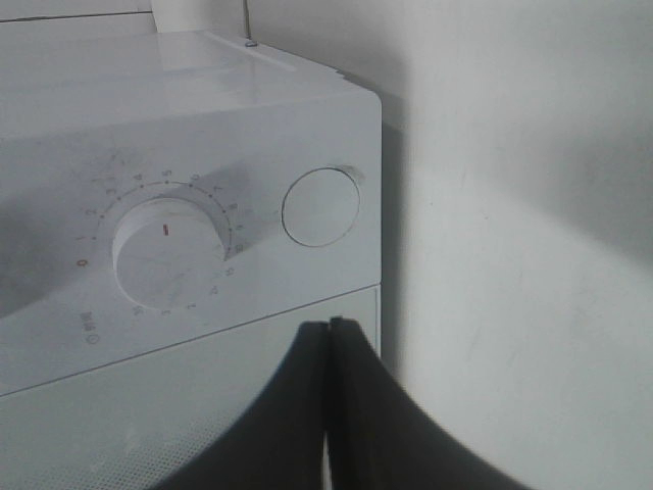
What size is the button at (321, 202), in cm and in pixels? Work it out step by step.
Real size ~ 3.4 cm
Endpoints: (321, 168), (321, 246)
Apparent size = 246 - 168 = 78 px
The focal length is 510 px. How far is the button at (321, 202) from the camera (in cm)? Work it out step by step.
Depth = focal length * real size / apparent size = 510 * 3.4 / 78 = 22.2 cm
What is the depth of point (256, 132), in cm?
18.8
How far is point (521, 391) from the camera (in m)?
0.188
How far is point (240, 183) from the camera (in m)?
0.192
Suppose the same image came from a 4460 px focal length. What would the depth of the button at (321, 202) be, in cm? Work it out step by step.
Depth = focal length * real size / apparent size = 4460 * 3.4 / 78 = 194.4 cm
